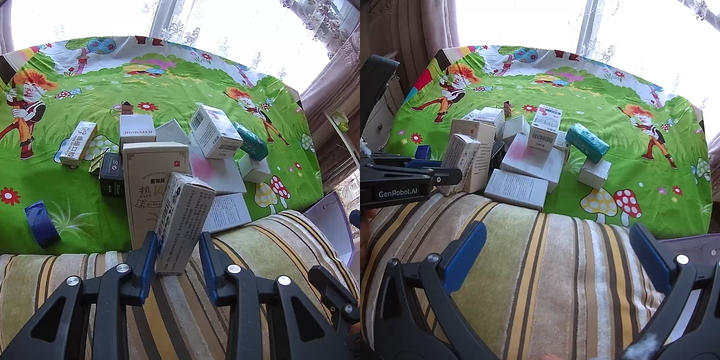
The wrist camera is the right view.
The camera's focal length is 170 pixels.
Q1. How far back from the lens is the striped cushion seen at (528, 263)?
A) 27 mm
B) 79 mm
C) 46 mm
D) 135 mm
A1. D

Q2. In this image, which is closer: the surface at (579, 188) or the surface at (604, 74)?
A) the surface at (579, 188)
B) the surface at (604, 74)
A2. A

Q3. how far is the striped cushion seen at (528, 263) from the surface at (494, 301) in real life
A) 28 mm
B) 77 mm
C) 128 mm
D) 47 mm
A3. D

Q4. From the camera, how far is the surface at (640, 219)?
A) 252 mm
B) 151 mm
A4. A

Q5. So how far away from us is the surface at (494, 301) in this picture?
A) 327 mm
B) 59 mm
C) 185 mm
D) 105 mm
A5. D

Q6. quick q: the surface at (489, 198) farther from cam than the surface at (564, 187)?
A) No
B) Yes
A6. A

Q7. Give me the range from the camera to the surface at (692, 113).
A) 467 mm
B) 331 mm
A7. B

